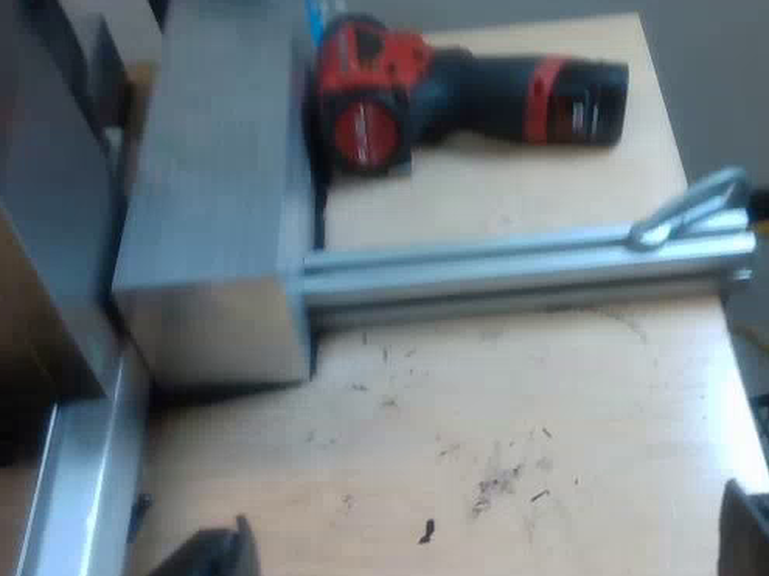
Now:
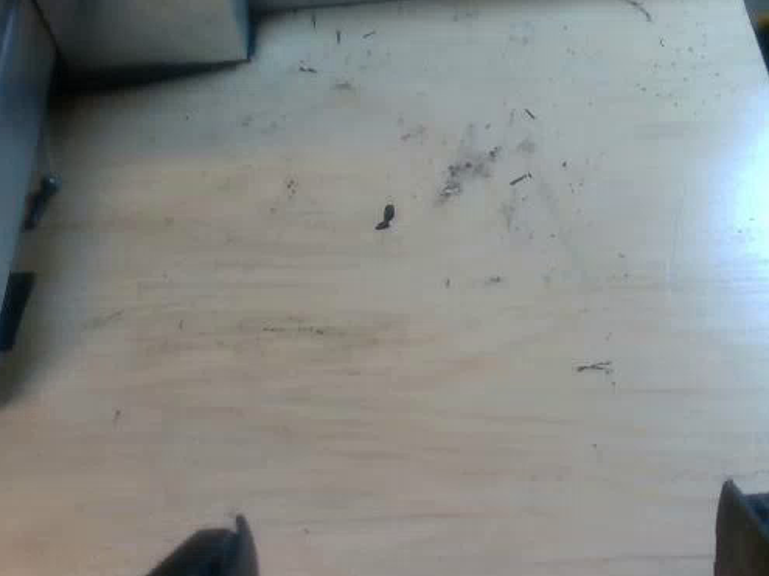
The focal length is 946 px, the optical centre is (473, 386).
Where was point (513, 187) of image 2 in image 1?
[534, 502]
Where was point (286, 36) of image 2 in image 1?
[342, 354]
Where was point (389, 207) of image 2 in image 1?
[430, 522]
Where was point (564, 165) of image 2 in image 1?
[576, 481]
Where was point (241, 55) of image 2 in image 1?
[304, 376]
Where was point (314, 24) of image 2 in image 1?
[365, 342]
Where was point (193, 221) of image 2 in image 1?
[266, 533]
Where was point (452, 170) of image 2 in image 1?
[482, 486]
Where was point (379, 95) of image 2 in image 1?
[420, 412]
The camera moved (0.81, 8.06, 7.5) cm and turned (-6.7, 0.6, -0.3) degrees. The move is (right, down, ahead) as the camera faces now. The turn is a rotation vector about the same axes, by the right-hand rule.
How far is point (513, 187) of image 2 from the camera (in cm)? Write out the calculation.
Match in image 1: (534, 502)
Lens distortion: small
Corrected for the turn = (534, 502) rotated by (6.7, -0.6, 0.3) degrees = (523, 391)
Shift in y = 391 - 187 = 204 px
Pixels from centre = 391 - 386 = 5 px
Depth = (focal length * move down - pixels from centre * move ahead) / shift = (946 * 8.06 - 5 * 7.5) / 204 = (7624.76 - 37.5) / 204 = 7587.26 / 204 = 37.2 cm
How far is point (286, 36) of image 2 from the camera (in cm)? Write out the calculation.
Match in image 1: (342, 354)
Lens distortion: small
Corrected for the turn = (342, 354) rotated by (6.7, -0.6, 0.3) degrees = (331, 241)
Shift in y = 241 - 36 = 205 px
Pixels from centre = 241 - 386 = -145 px
Depth = (focal length * move down - pixels from centre * move ahead) / shift = (946 * 8.06 - (-145) * 7.5) / 205 = (7624.76 - (-1087.5)) / 205 = 8712.26 / 205 = 42.5 cm
